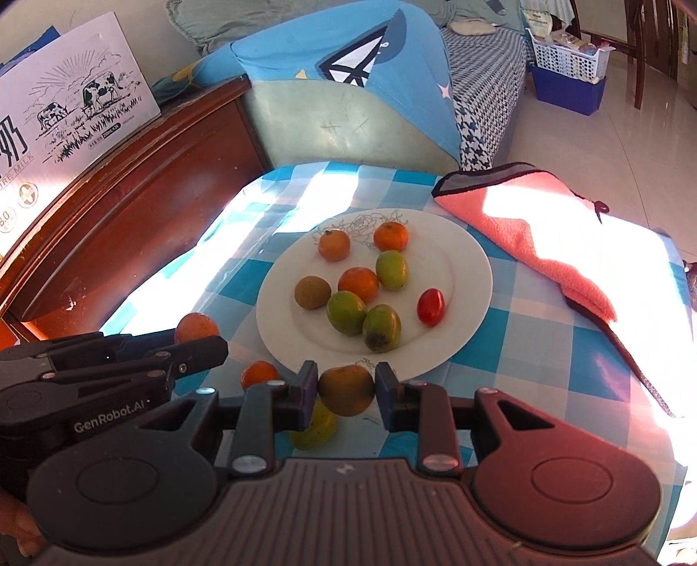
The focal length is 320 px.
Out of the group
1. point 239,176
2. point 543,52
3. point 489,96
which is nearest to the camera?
point 239,176

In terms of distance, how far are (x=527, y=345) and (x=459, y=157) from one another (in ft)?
0.94

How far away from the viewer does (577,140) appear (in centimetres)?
96.6

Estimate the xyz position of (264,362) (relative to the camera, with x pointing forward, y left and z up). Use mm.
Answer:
(236, 60, -52)

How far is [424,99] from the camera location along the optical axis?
326 mm

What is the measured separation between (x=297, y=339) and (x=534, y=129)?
1383mm

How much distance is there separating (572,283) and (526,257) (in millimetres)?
52

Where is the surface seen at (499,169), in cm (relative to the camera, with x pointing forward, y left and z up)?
(32.3, -17.9, 14.2)

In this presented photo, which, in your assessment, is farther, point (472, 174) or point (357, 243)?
point (472, 174)

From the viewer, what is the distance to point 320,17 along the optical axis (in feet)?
0.96

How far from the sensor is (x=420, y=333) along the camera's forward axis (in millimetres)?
234

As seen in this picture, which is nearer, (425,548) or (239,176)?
(425,548)

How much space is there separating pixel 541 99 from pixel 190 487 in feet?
6.23

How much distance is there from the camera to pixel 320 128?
1.408 feet

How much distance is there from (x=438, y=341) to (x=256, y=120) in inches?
17.83

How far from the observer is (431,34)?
27.1 cm

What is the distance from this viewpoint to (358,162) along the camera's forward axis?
1.465 ft

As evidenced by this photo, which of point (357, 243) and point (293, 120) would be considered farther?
point (293, 120)

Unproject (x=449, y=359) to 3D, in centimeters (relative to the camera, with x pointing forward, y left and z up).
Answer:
(22.3, -7.6, -4.8)

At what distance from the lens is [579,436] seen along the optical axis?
0.181 feet

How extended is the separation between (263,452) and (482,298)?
8.32 inches

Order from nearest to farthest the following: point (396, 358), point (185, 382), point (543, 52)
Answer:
point (396, 358)
point (185, 382)
point (543, 52)

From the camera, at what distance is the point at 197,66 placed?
1.403ft
